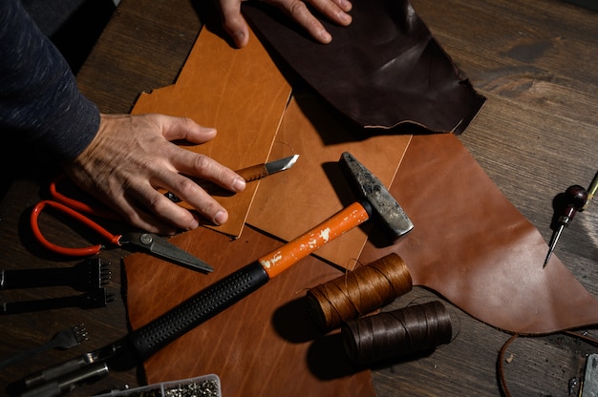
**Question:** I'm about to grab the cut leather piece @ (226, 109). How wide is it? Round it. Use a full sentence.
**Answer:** The width across the cut leather piece @ (226, 109) works out to 18 cm.

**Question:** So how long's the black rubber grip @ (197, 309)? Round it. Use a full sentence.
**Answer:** Measured along its longest side, the black rubber grip @ (197, 309) is about 15 cm.

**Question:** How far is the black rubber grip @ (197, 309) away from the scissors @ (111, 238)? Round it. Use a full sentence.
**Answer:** The distance from the black rubber grip @ (197, 309) to the scissors @ (111, 238) is 12 cm.

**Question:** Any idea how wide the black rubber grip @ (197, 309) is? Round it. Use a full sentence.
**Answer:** The estimated width of the black rubber grip @ (197, 309) is 3 cm.

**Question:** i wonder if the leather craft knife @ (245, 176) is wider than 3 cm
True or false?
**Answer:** False.

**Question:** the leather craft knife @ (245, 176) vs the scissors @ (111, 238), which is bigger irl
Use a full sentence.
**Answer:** When sizing up the leather craft knife @ (245, 176) and the scissors @ (111, 238), the larger one is the scissors.

